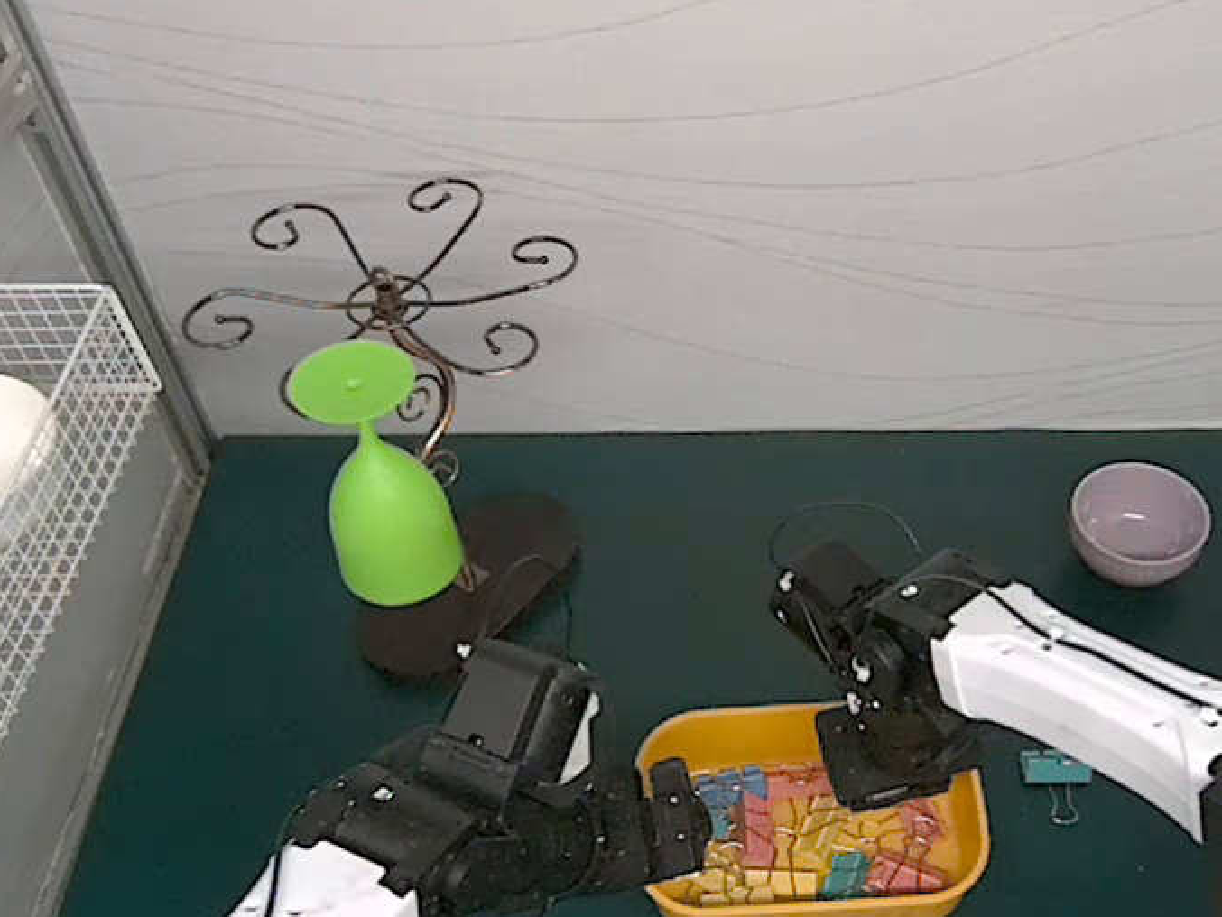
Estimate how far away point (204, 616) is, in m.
1.119
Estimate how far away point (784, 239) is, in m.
1.111
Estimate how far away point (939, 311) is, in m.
1.187
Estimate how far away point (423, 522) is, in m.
0.875
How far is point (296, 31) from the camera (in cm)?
95.2
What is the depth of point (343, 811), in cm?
57.9
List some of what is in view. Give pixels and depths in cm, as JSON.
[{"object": "green plastic wine glass", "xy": [398, 538], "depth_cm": 87.0}, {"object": "purple ceramic bowl", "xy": [1138, 522], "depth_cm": 114.7}, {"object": "black metal cup stand", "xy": [515, 549], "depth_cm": 113.9}]
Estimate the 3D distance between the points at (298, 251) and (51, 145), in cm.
24.3
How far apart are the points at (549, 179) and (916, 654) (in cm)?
57.3
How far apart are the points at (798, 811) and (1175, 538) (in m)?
0.405
